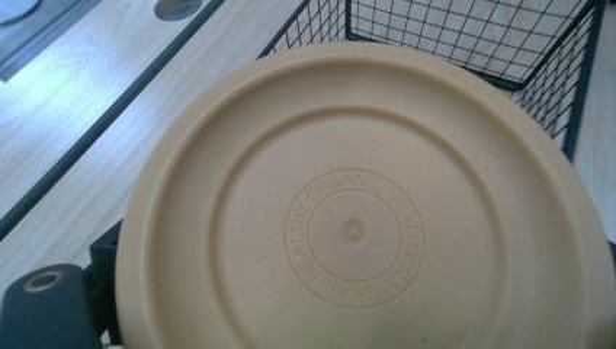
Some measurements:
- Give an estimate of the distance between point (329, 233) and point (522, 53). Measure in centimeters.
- ~26.8cm
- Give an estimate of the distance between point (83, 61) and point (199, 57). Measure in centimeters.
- ~11.5cm
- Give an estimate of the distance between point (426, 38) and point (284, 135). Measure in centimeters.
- ~23.6cm
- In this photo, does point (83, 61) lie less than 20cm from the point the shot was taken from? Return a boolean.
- False
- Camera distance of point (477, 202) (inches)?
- ~3.0in
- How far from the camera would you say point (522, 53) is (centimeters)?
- ~25.2cm
